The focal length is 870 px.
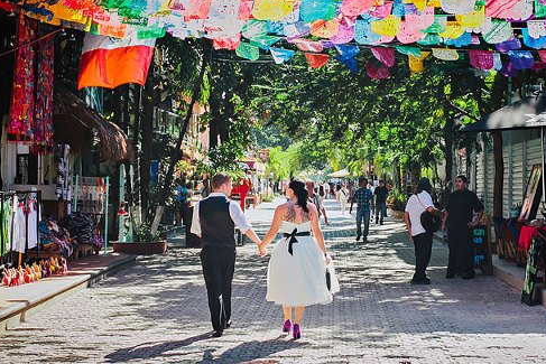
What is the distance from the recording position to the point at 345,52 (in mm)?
12903

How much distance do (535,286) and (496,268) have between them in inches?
153

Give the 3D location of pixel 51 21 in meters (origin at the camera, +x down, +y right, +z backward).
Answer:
(-2.31, -3.19, -12.56)

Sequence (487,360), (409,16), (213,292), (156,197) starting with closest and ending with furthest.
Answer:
(487,360) < (213,292) < (409,16) < (156,197)

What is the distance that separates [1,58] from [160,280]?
5252mm

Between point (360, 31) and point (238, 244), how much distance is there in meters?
14.8

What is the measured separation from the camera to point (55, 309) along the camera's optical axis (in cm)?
1248

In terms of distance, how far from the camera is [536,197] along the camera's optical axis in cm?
1683

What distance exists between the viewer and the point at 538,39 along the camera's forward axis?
39.5ft

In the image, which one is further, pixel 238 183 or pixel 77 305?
pixel 238 183

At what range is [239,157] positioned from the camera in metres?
31.6

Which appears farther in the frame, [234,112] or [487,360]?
[234,112]

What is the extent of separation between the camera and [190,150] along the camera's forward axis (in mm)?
44704

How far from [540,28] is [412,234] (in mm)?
5129

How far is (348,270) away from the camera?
17942 mm

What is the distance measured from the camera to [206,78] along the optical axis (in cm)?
2669

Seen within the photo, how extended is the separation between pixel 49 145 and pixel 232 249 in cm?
816

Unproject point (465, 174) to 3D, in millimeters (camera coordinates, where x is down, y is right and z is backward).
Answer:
(-347, 8520, -38060)

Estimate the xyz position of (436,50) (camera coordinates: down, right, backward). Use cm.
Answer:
(-204, 254, -1339)

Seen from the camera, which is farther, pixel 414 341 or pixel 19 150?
pixel 19 150

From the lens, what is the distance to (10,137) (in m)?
16.5

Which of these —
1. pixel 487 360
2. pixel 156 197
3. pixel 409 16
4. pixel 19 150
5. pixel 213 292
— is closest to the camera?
pixel 487 360

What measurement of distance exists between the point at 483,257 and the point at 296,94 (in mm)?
7990
